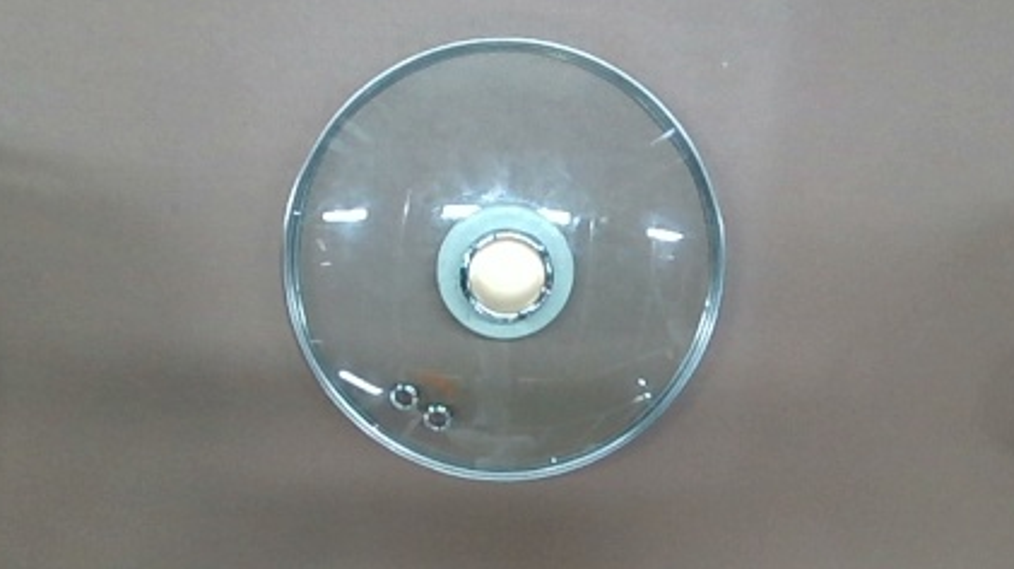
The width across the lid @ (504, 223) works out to 237 mm.
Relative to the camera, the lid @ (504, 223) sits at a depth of 478 mm.
